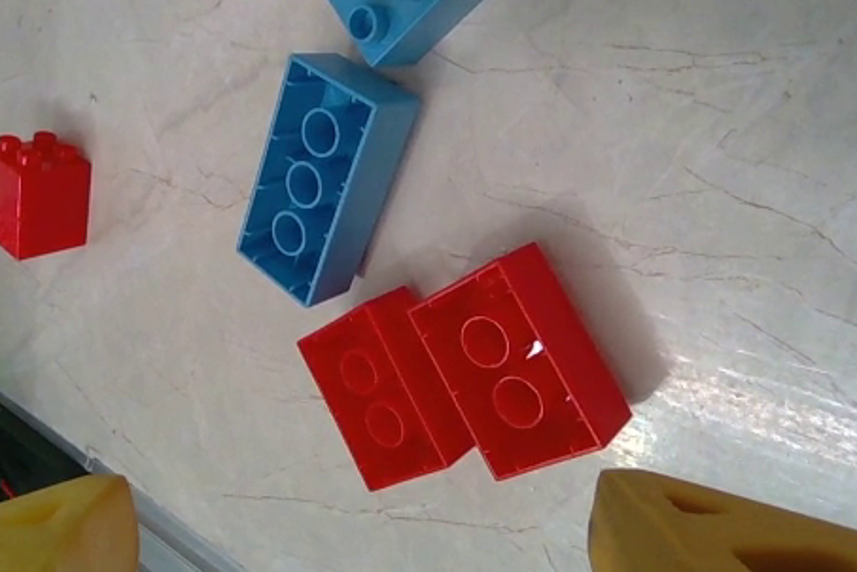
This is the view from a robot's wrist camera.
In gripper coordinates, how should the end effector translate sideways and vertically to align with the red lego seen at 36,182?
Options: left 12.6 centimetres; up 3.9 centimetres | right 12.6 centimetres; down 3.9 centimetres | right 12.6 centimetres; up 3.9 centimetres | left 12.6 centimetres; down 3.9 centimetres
left 12.6 centimetres; down 3.9 centimetres
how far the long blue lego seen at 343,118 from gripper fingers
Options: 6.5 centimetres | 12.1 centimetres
12.1 centimetres
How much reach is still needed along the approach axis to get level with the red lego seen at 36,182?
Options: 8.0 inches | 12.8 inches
8.0 inches
